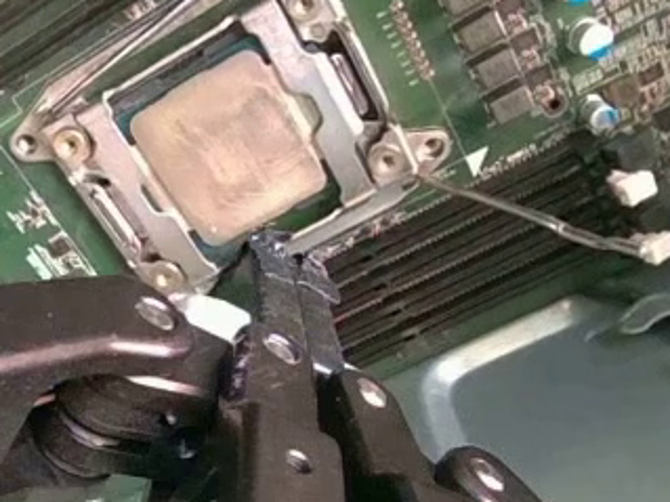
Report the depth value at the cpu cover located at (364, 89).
22.2 centimetres
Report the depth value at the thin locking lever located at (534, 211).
24.3 centimetres
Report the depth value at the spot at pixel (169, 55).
21.1 centimetres
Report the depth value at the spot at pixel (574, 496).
20.6 centimetres
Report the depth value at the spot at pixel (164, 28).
21.0 centimetres
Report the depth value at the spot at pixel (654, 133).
23.9 centimetres
